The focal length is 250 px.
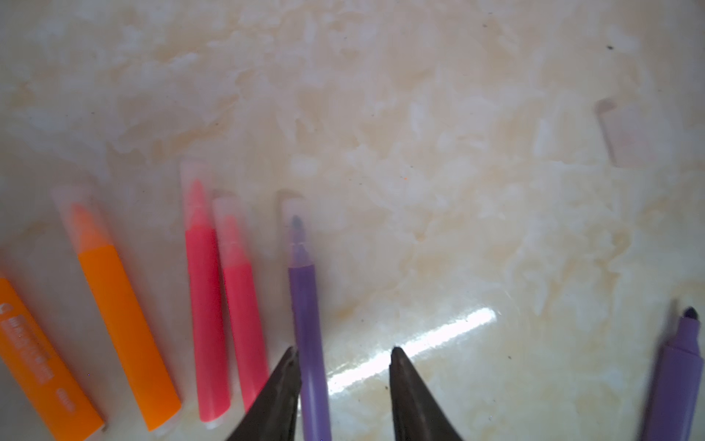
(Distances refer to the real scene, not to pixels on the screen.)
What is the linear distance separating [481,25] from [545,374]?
0.212 metres

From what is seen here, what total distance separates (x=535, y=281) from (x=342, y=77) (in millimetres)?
171

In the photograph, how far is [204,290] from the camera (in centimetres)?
13.3

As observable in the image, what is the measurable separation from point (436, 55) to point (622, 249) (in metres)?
0.168

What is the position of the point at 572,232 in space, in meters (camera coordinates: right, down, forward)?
(0.148, 0.008, 0.159)

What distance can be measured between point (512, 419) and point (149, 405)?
20.7cm

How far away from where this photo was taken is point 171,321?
0.466ft

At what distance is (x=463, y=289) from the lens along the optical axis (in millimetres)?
153

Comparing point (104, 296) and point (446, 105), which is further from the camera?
point (446, 105)

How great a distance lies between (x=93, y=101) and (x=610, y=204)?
32.7 centimetres

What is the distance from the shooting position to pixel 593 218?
16.0cm

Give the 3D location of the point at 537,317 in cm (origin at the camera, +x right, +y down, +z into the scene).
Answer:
(12.2, 5.7, 15.5)

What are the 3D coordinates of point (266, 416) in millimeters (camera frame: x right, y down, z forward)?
(-20, 48, 64)

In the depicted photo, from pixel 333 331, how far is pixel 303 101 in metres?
0.132

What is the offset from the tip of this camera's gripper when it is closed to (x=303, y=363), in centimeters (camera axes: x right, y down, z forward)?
(-2.1, 2.2, 4.1)

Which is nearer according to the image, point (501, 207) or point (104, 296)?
point (104, 296)

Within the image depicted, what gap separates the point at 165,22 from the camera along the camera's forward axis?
15.0 cm

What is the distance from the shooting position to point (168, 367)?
141mm

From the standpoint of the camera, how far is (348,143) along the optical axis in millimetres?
153

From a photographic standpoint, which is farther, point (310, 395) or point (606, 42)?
point (606, 42)

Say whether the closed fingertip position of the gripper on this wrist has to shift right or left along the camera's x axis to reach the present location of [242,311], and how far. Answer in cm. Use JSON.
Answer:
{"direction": "left", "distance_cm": 5.4}

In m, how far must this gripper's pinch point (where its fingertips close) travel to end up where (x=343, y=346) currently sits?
0.057

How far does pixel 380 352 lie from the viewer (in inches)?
5.83

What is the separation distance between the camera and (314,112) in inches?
6.01

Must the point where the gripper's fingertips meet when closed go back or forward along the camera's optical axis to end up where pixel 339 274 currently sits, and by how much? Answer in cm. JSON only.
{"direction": "forward", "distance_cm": 5.5}
